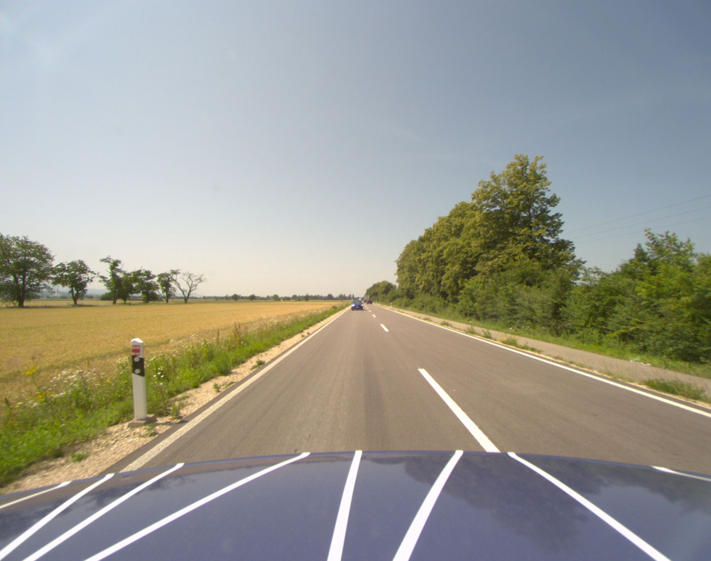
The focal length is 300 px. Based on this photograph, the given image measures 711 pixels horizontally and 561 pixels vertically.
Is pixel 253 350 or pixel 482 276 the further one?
pixel 482 276

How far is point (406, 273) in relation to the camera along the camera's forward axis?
205ft

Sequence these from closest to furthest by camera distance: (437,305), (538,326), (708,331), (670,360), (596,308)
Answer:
(708,331), (670,360), (596,308), (538,326), (437,305)

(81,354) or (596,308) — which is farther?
(596,308)

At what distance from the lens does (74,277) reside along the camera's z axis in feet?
235

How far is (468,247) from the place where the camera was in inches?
1244

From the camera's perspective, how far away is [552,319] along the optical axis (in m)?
13.8

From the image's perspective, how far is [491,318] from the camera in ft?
71.7

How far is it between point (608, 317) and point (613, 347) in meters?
2.08

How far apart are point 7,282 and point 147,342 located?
77.1 metres

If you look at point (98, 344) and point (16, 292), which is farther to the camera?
point (16, 292)

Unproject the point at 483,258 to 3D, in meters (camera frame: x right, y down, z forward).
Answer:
(12.73, -2.07, 29.58)

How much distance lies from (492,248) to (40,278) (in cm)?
8806

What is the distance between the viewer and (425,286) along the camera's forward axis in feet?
139

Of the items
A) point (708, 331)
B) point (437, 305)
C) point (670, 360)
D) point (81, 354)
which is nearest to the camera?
point (708, 331)

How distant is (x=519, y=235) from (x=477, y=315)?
321 inches

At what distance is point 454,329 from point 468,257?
14795 mm

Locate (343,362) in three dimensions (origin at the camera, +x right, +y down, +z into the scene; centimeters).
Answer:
(-30, 222, 793)

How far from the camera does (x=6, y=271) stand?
6068cm

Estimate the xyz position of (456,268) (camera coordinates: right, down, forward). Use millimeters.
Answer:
(10399, -1208, 30354)

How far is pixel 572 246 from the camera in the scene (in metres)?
24.4

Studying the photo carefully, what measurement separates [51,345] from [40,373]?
6482mm

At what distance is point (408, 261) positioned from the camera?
66.9 m
